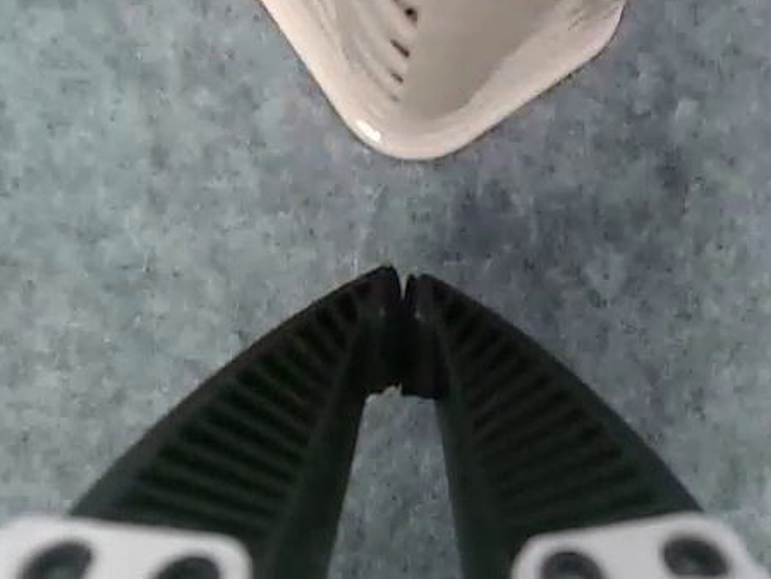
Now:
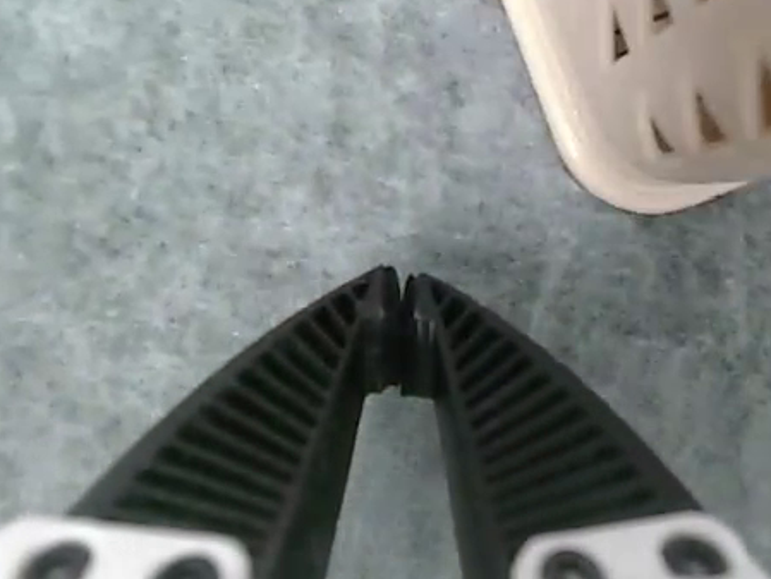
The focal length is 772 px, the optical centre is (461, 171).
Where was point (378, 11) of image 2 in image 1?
[170, 47]
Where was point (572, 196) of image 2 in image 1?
[365, 159]
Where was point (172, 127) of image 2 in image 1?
[15, 184]
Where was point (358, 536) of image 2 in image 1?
hidden
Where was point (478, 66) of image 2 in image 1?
[264, 72]
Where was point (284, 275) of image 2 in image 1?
[139, 282]
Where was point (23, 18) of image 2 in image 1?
out of view
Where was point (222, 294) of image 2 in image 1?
[90, 310]
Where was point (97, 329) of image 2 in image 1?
out of view
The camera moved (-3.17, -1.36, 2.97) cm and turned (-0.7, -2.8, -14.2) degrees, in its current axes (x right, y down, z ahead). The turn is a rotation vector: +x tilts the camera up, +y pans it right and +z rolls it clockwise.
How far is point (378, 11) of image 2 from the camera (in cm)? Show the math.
In image 1: (170, 47)
Lens distortion: small
With the camera's turn undone = (170, 47) rotated by (0.7, 2.8, 14.2) degrees = (251, -23)
Shift in x = 251 - 378 = -127 px
Pixels from centre = 251 - 461 = -210 px
Depth = (focal length × move right - pixels from centre × move ahead) / shift = (772 × (-3.17) - (-210) × 2.97) / (-127) = (-2447.24 - (-623.7)) / (-127) = -1823.54 / (-127) = 14.4 cm
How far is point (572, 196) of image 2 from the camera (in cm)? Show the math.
In image 1: (365, 159)
Lens distortion: small
With the camera's turn undone = (365, 159) rotated by (0.7, 2.8, 14.2) degrees = (410, 131)
Shift in x = 410 - 572 = -162 px
Pixels from centre = 410 - 461 = -51 px
Depth = (focal length × move right - pixels from centre × move ahead) / shift = (772 × (-3.17) - (-51) × 2.97) / (-162) = (-2447.24 - (-151.47)) / (-162) = -2295.77 / (-162) = 14.2 cm
